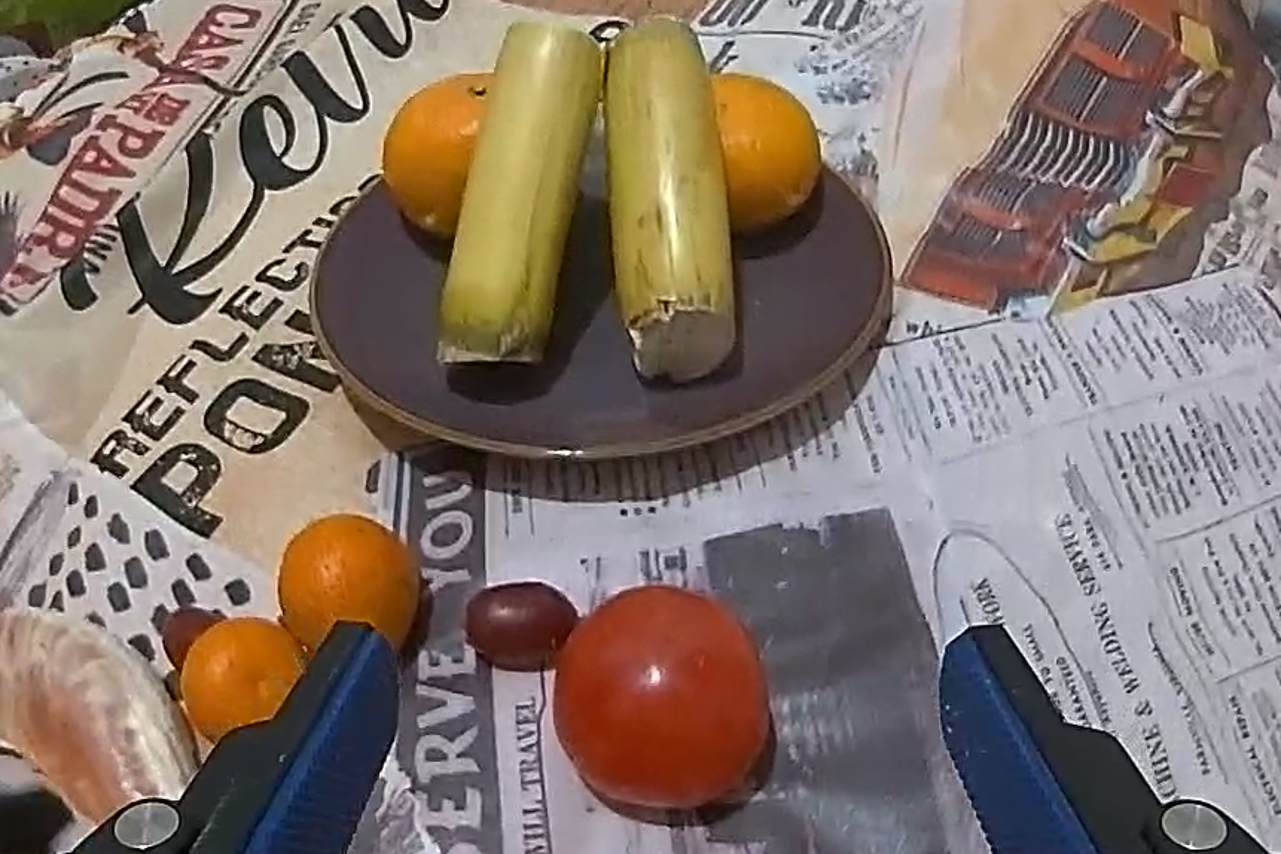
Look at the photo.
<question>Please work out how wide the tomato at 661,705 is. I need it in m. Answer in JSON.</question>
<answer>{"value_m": 0.04}</answer>
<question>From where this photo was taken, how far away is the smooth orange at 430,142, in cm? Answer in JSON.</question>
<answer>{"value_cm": 30}</answer>
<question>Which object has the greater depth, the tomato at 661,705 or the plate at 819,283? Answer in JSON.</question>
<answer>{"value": "plate"}</answer>
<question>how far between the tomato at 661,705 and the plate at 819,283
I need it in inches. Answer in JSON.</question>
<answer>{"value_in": 7}</answer>
